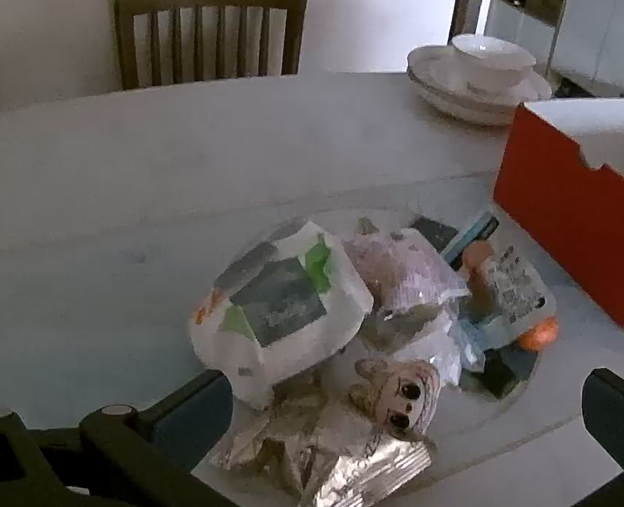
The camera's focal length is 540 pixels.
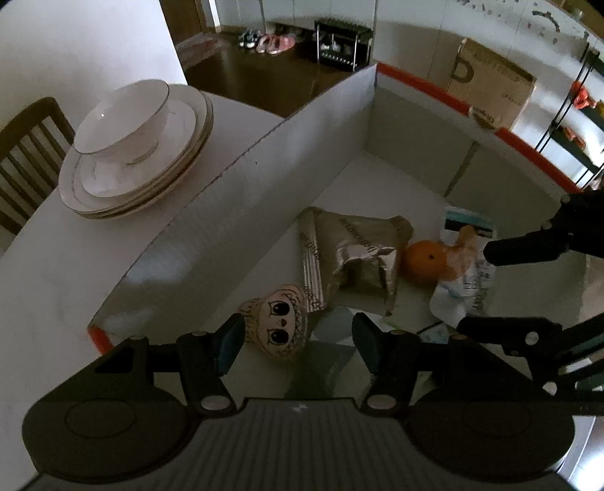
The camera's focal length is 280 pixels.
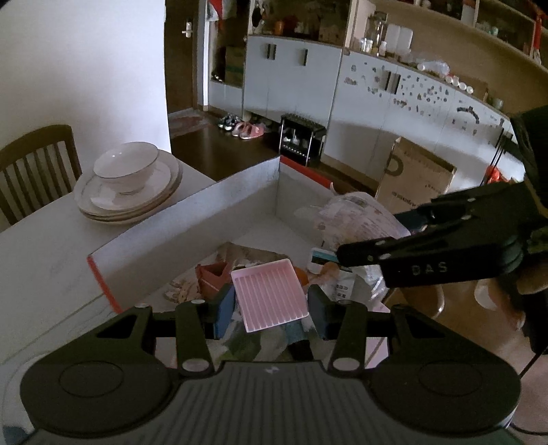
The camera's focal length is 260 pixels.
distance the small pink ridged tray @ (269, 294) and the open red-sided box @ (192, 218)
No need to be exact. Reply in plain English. Between the small pink ridged tray @ (269, 294) and the open red-sided box @ (192, 218), the distance is 0.17 m.
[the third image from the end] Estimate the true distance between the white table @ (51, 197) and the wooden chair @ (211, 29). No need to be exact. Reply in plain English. The direct distance between the white table @ (51, 197) and the wooden chair @ (211, 29) works out to 0.90 m.
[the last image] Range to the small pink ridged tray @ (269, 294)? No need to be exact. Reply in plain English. From the lens, the small pink ridged tray @ (269, 294) is about 0.15 m away.
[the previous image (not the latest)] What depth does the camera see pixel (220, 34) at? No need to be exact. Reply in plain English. Pixel (220, 34) has a depth from the camera of 2.12 m.
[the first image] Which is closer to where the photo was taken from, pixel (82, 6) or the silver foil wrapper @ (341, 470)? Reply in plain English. Weighing pixel (82, 6) against the silver foil wrapper @ (341, 470) for camera distance, the nearer is the silver foil wrapper @ (341, 470).
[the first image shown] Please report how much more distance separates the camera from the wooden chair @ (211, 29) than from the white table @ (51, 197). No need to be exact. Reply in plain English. Relative to the camera, the wooden chair @ (211, 29) is deeper than the white table @ (51, 197) by 0.75 m.
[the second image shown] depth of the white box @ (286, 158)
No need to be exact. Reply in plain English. Relative to the camera, the white box @ (286, 158) sits at a depth of 0.19 m.
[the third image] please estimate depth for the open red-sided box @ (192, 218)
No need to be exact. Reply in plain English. Relative to the camera, the open red-sided box @ (192, 218) sits at a depth of 0.29 m.
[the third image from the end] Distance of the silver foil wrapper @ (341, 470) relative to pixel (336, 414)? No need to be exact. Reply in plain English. The real-world distance between pixel (336, 414) and the silver foil wrapper @ (341, 470) is approximately 0.04 m.
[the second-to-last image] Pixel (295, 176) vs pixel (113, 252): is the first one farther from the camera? no
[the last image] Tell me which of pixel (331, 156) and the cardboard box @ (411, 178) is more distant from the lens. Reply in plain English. Comparing the cardboard box @ (411, 178) and pixel (331, 156), the more distant object is pixel (331, 156).
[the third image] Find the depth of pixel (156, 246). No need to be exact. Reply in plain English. Pixel (156, 246) has a depth from the camera of 0.27 m.
